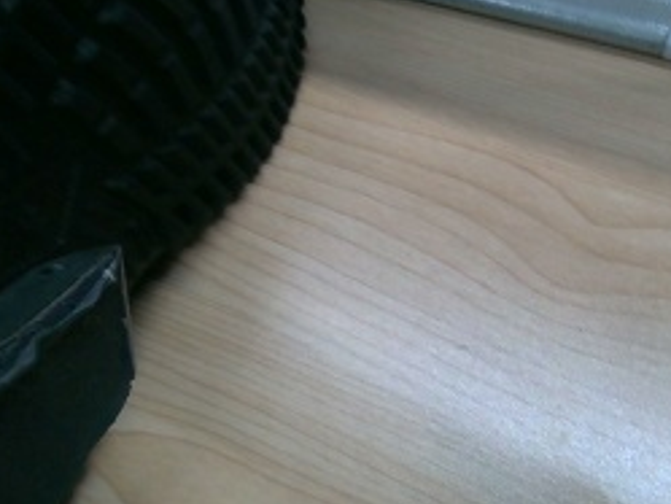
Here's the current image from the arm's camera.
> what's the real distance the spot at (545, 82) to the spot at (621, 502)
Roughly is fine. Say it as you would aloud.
Fourteen centimetres
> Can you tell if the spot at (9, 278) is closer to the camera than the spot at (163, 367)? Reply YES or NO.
YES
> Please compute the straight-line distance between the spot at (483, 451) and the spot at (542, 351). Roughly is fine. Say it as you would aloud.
Three centimetres
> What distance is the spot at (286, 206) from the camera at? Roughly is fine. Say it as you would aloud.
Twenty centimetres
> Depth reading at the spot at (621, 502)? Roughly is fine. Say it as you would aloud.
Thirteen centimetres
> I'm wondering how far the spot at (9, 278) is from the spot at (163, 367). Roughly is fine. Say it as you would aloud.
Five centimetres
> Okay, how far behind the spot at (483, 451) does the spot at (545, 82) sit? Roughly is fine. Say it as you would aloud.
Six centimetres
